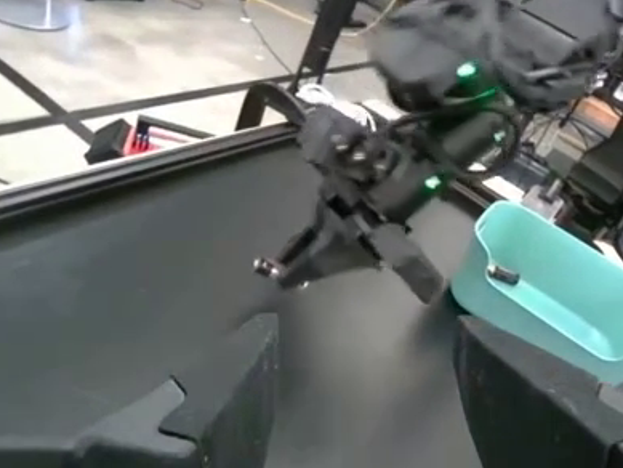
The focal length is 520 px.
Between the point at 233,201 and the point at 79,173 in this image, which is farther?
the point at 233,201

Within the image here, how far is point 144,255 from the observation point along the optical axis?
0.470 metres

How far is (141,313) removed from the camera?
1.360 ft

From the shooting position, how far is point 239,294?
1.559ft

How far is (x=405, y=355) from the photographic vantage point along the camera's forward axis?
49.2 cm

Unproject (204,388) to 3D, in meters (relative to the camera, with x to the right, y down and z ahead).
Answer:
(-0.015, 0.021, 0.071)

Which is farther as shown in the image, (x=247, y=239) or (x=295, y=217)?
(x=295, y=217)

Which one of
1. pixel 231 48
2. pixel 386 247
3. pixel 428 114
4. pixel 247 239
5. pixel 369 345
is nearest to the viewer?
pixel 428 114

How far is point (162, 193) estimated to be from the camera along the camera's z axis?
55.7cm

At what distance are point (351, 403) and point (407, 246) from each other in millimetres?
139

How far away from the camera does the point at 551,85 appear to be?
35.0 cm

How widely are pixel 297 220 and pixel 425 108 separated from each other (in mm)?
296

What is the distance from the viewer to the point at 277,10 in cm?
501.6

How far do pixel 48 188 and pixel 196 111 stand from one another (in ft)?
7.935

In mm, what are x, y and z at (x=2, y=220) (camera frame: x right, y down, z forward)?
(-253, -11, 427)

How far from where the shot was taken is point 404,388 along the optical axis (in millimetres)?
455

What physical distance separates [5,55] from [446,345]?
268.3 cm

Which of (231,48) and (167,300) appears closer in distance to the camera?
(167,300)

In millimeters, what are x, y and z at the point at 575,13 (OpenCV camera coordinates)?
(183, -153, 359)

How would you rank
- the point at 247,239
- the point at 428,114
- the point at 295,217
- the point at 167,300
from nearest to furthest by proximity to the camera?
the point at 428,114 → the point at 167,300 → the point at 247,239 → the point at 295,217

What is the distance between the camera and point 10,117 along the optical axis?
2101 mm

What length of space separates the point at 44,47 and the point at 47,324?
109.72 inches

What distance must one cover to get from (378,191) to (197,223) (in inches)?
9.40
